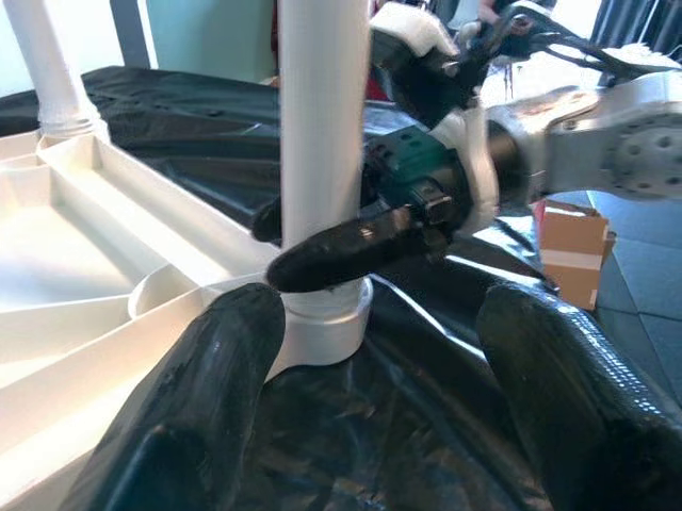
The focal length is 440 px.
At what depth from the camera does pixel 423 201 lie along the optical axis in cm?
20.1

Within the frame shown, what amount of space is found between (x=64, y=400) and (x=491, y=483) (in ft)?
0.588

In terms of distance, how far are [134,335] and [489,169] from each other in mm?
184

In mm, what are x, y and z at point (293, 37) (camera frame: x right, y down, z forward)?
(-20, -86, 174)

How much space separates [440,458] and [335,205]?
0.395 ft

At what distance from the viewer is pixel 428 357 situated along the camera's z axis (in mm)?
231

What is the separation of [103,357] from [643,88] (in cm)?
28.2

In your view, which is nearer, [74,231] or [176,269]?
[176,269]

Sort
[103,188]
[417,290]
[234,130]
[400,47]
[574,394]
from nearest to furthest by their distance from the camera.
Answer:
[574,394] → [400,47] → [417,290] → [103,188] → [234,130]

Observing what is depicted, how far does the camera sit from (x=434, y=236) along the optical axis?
20.9 cm

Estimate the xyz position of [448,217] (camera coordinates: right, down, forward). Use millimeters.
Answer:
(50, -17, 209)

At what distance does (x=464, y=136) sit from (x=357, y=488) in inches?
6.44

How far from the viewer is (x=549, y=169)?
23.5 cm

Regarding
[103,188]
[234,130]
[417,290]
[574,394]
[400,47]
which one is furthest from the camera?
[234,130]

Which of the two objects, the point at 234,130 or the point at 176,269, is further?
the point at 234,130

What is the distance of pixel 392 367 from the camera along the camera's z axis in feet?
0.736

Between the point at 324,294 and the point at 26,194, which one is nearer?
the point at 324,294

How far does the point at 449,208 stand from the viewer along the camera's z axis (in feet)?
0.675

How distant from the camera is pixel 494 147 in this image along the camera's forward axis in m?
0.224

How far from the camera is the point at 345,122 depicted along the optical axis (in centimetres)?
18.9

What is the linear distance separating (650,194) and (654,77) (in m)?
0.057

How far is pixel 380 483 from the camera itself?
0.576 ft

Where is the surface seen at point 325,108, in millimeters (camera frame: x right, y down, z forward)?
(-7, -61, 184)
